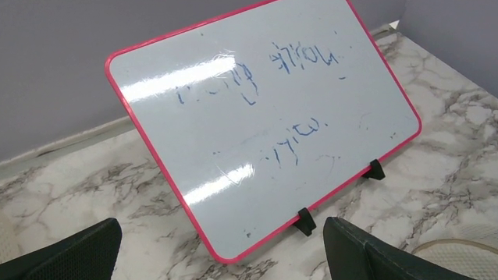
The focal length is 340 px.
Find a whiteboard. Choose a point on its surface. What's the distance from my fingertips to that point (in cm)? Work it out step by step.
Where the fingertips would meet: pixel (221, 225), depth ≈ 14.9 cm
Whiteboard: pixel (263, 97), depth ≈ 47.2 cm
Forward = object depth − fingertip depth = 47.2 − 14.9 = 32.3 cm
Right of the fingertips ≈ 4.3 cm
Down from the fingertips ≈ -13.8 cm
Distance = √(forward² + right² + down²) = √(32.3² + 4.3² + (-13.8)²) = 35.4 cm
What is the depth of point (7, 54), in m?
0.443
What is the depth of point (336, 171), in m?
0.485
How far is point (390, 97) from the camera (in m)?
0.550
